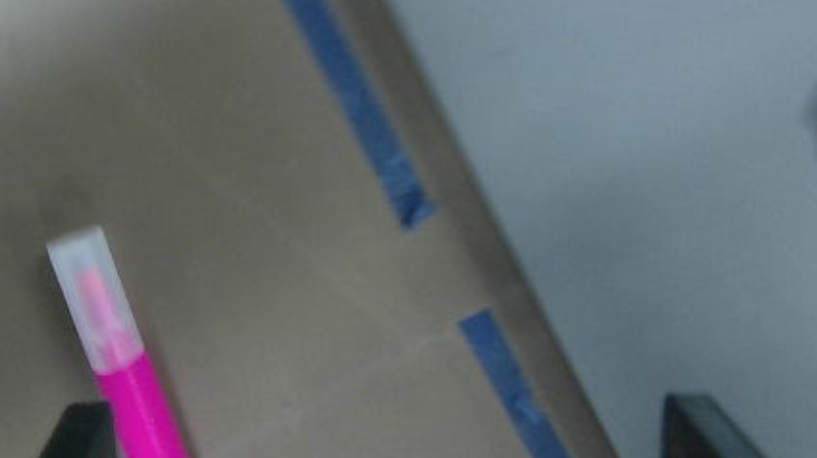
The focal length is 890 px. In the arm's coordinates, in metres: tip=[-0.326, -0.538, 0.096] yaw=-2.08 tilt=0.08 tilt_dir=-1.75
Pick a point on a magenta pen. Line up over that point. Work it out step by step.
Magenta pen: pixel (83, 262)
Going straight down, the gripper lands at: (334, 270)
Offset right in the picture ~ -0.069 m
Offset up in the picture ~ 0.006 m
Picture right, in the arm's axes = (cos(yaw), sin(yaw)) = (cos(-2.08), sin(-2.08)) = (-0.487, -0.873)
Picture up, in the arm's axes = (-sin(yaw), cos(yaw)) = (0.873, -0.487)
Move = offset right * picture right + offset up * picture up = -0.069 * (-0.487, -0.873) + 0.006 * (0.873, -0.487) = (0.039, 0.057) m
Target = tip + move = (-0.326, -0.538) + (0.039, 0.057) = (-0.287, -0.481) m
Length of the move = sqrt(0.039**2 + 0.057**2) = 0.069 m
Lined up to begin with (within 0.02 m)? 0.069 >= 0.02, so no
